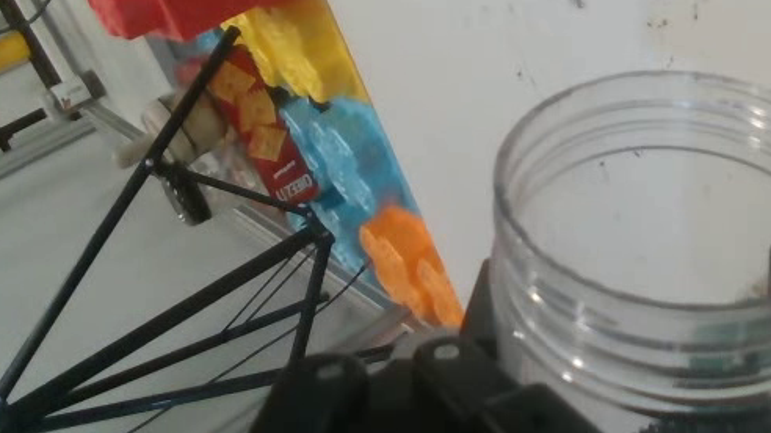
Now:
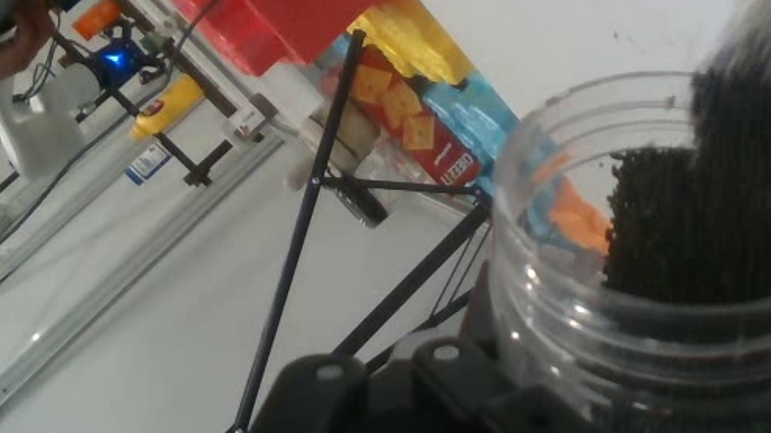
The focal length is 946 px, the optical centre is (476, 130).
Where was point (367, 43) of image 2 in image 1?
[239, 42]
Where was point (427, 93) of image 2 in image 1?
[285, 106]
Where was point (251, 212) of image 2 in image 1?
[42, 192]
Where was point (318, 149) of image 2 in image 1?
[160, 133]
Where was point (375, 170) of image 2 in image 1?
[208, 171]
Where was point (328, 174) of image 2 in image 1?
[163, 160]
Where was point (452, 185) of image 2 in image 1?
[285, 202]
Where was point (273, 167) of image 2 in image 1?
[78, 151]
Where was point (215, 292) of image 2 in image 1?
out of view
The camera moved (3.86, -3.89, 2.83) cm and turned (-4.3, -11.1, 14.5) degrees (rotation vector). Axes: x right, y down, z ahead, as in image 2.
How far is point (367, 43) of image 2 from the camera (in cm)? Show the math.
Same point in image 1: (239, 42)
Lens distortion: small
With the camera's turn undone = (239, 42) rotated by (4.3, 11.1, -14.5) degrees = (401, 12)
Parallax in x = 401 - 367 = 34 px
Pixels from centre = 401 - 476 = -75 px
Depth = (focal length × move right - pixels from centre × move ahead) / parallax = (946 × 3.86 - (-75) × 2.83) / 34 = (3651.56 - (-212.25)) / 34 = 3863.81 / 34 = 113.6 cm
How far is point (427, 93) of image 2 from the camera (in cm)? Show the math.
Same point in image 1: (285, 106)
Lens distortion: small
With the camera's turn undone = (285, 106) rotated by (4.3, 11.1, -14.5) degrees = (460, 61)
Parallax in x = 460 - 427 = 33 px
Pixels from centre = 460 - 476 = -16 px
Depth = (focal length × move right - pixels from centre × move ahead) / parallax = (946 × 3.86 - (-16) × 2.83) / 33 = (3651.56 - (-45.28)) / 33 = 3696.84 / 33 = 112.0 cm
